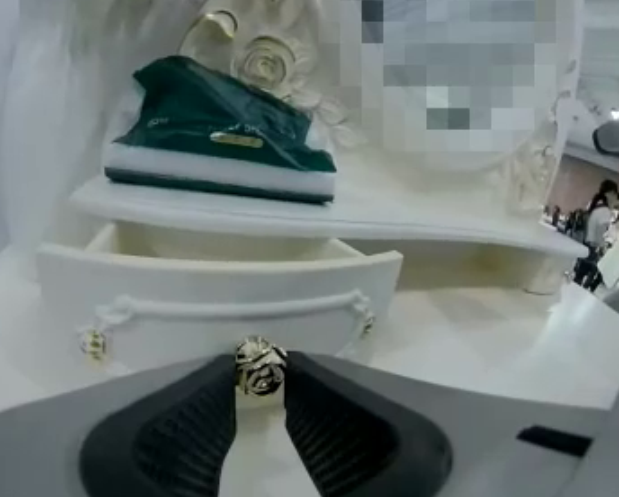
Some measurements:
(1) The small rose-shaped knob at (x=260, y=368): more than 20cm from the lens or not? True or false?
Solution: false
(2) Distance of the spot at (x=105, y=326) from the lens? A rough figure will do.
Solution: 10cm
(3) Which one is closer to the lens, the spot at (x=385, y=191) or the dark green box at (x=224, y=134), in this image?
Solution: the dark green box at (x=224, y=134)
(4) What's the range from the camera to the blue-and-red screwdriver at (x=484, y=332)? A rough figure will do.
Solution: I can't find the blue-and-red screwdriver in this picture.
